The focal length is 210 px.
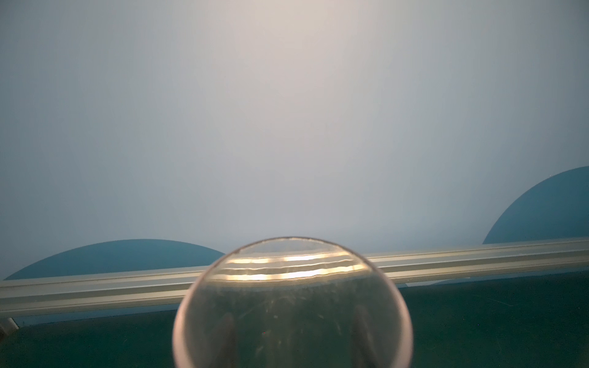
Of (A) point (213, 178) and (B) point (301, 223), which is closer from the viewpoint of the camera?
(A) point (213, 178)

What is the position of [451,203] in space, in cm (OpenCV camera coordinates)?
(23.2, -0.1, 29.6)

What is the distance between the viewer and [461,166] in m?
0.277

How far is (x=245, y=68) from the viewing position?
210mm

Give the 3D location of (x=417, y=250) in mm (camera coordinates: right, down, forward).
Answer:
(199, 67, 321)

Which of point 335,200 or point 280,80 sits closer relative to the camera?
point 280,80

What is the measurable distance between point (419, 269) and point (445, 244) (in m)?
0.070

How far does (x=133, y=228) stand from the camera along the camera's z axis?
260 millimetres

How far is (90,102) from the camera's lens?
0.680ft

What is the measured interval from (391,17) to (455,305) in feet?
1.216

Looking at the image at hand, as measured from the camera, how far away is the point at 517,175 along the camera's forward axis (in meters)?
0.291

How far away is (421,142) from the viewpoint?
259 mm

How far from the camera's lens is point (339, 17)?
0.203 m

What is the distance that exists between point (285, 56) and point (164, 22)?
0.113 meters

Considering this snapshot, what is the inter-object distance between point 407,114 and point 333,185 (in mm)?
115

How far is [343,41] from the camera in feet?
0.692

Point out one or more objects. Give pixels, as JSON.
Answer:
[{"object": "sixth wine glass", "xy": [291, 287]}]

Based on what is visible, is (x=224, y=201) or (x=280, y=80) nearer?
(x=280, y=80)
